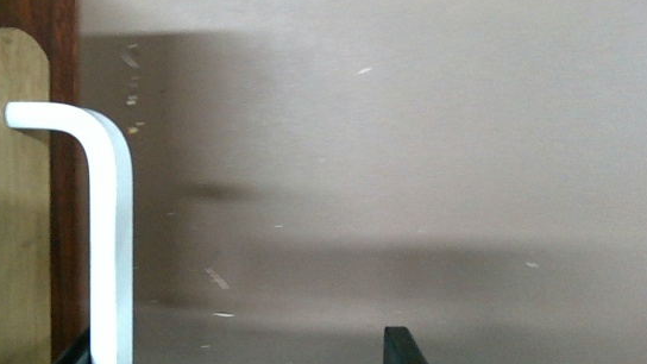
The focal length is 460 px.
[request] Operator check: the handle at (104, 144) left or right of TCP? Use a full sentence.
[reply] From the hand's current position, the handle at (104, 144) is to the left.
